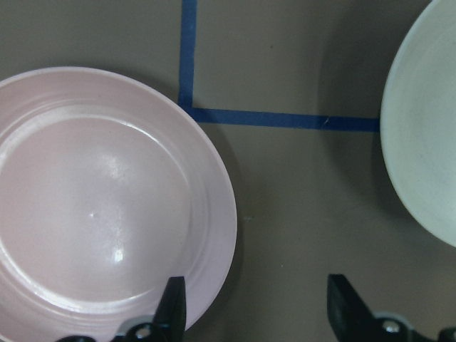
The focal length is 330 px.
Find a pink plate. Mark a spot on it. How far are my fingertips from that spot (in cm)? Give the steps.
Where the fingertips would meet: pixel (255, 290), depth ≈ 16.0 cm
Pink plate: pixel (117, 199), depth ≈ 23.7 cm
Forward = object depth - fingertip depth = 23.7 - 16.0 = 7.7 cm
Right of the fingertips ≈ -9.3 cm
Down from the fingertips ≈ -3.8 cm
Total distance = sqrt(forward^2 + right^2 + down^2) = sqrt(7.7^2 + (-9.3)^2 + (-3.8)^2) = 12.7 cm
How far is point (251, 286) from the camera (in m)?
0.257
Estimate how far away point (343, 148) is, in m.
0.240
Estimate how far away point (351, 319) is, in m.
0.122
